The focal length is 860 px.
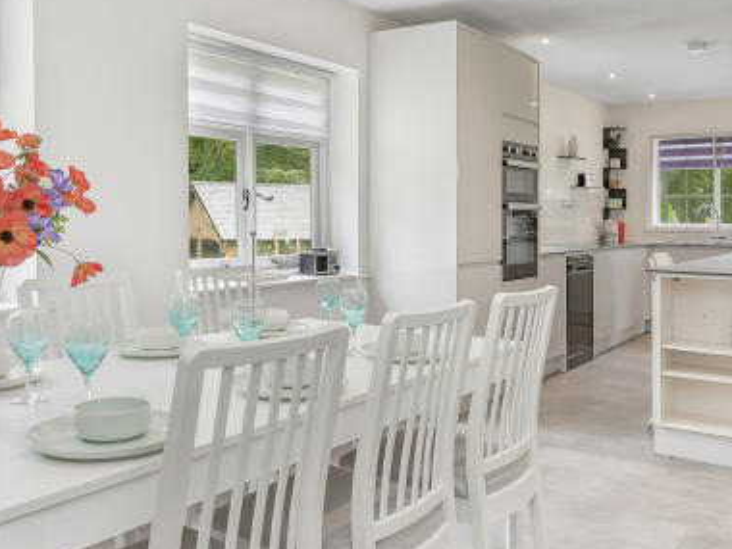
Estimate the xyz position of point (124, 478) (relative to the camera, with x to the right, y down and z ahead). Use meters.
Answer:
(-0.37, 0.32, 1.30)

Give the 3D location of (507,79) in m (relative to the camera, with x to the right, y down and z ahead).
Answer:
(0.91, -1.22, 5.74)

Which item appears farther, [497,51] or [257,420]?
[497,51]

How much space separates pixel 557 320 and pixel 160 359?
478cm

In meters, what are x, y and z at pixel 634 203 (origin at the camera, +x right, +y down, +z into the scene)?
(2.91, -0.73, 9.49)

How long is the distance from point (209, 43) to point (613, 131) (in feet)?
20.3

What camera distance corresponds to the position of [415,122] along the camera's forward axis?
17.2 ft

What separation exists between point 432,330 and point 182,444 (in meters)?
0.76

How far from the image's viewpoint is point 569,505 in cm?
340

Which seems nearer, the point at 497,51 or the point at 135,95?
the point at 135,95

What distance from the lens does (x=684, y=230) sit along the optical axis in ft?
30.3

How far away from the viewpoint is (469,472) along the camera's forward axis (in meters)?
2.13

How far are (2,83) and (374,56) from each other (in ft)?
8.26

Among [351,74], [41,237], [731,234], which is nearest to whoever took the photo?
[41,237]

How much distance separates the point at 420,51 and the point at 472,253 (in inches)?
48.0

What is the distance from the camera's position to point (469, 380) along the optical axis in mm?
2394

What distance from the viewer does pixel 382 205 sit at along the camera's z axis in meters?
5.34

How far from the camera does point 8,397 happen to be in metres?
1.88

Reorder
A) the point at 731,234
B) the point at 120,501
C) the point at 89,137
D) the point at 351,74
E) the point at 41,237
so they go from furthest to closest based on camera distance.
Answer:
the point at 731,234, the point at 351,74, the point at 89,137, the point at 41,237, the point at 120,501

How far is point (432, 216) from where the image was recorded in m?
5.17

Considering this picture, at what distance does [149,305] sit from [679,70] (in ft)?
17.5

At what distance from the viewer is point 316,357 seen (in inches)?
54.0

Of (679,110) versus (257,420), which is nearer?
(257,420)
